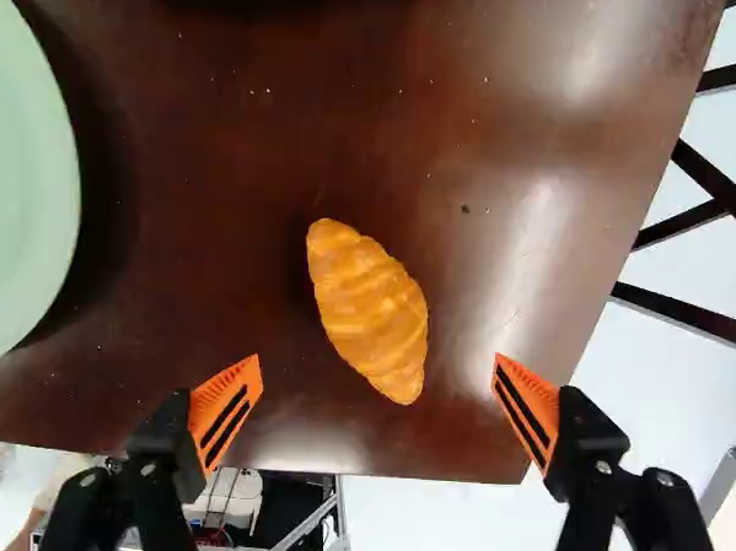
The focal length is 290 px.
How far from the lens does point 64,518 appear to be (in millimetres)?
82

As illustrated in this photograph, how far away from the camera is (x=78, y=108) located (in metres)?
0.17

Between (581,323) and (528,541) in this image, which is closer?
(581,323)

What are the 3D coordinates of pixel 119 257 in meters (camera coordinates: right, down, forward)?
(-0.155, -0.011, 0.185)

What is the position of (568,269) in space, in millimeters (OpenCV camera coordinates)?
(164, -5, 236)

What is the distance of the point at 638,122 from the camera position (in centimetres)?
21.8

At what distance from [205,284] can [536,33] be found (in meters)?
0.27

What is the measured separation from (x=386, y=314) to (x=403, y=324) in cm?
1.3

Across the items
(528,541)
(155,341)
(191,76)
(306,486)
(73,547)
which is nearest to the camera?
(73,547)

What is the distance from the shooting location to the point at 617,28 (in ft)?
0.66

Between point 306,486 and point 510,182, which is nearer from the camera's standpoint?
point 510,182

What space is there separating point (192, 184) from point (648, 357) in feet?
5.70

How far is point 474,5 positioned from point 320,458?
0.34 metres

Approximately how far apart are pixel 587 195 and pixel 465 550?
1762 millimetres

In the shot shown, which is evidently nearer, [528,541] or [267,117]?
[267,117]

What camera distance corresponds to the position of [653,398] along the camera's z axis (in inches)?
50.30

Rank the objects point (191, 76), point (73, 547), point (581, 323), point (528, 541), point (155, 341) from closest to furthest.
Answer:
point (73, 547), point (191, 76), point (155, 341), point (581, 323), point (528, 541)

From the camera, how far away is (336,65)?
0.18 metres

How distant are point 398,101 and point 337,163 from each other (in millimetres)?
55

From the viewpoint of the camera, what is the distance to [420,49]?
18.8cm

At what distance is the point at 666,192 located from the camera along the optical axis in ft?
3.42

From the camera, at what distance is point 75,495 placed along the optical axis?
8.9 cm

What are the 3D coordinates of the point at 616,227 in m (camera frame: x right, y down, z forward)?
(0.202, -0.039, 0.235)
